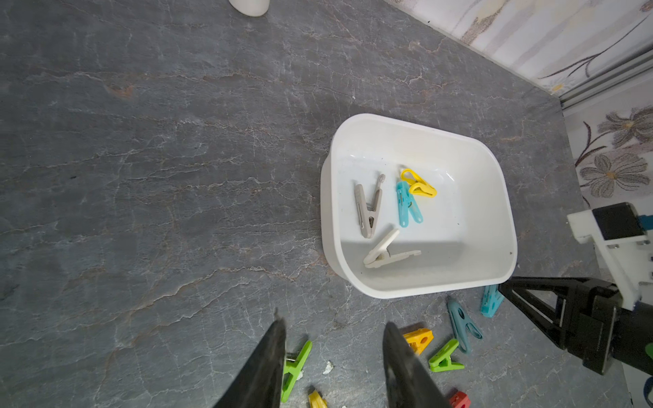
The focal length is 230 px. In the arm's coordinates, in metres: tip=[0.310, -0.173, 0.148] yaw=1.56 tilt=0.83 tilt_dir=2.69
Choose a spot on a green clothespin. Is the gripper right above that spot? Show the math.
Green clothespin: at (295, 368)
Spot straight below the gripper: (270, 294)
Gap right in the picture: about 0.024 m
Gap up in the picture: about -0.058 m
Picture right, in the arm's axes = (cos(yaw), sin(yaw)) = (cos(1.56), sin(1.56)) = (0.011, 1.000)
Picture up, in the arm's axes = (-sin(yaw), cos(yaw)) = (-1.000, 0.011)
Move = gap right * picture right + gap up * picture up = 0.024 * (0.011, 1.000) + (-0.058) * (-1.000, 0.011) = (0.058, 0.023) m
Target = tip + move = (0.310, -0.173) + (0.058, 0.023) = (0.368, -0.150) m
Length of the move = sqrt(0.058^2 + 0.023^2) = 0.062 m
Lined up (within 0.02 m)? 0.062 >= 0.02, so no
